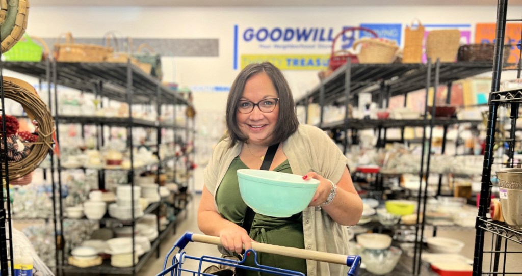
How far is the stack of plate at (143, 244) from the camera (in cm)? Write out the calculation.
Edge pixels: (135, 236), (150, 247)
True size: about 21.0 cm
Apparent size = sqrt((150 - 135)^2 + (247 - 236)^2) = 19 px
Focal length: about 280 px
Depth = focal length * true size / apparent size = 280 * 21.0 / 19 = 309.5 cm
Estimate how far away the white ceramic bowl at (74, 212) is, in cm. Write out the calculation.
Edge pixels: (65, 212), (83, 212)
True size: about 17.2 cm
Apparent size = 83 - 65 = 18 px
Depth = focal length * true size / apparent size = 280 * 17.2 / 18 = 267.6 cm
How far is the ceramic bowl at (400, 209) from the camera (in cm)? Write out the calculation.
Edge pixels: (384, 206), (416, 206)
True size: about 31.1 cm
Apparent size = 416 - 384 = 32 px
Depth = focal length * true size / apparent size = 280 * 31.1 / 32 = 272.1 cm
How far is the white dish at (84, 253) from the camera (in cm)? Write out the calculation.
Edge pixels: (70, 252), (98, 252)
True size: about 26.8 cm
Apparent size = 98 - 70 = 28 px
Depth = focal length * true size / apparent size = 280 * 26.8 / 28 = 268.0 cm
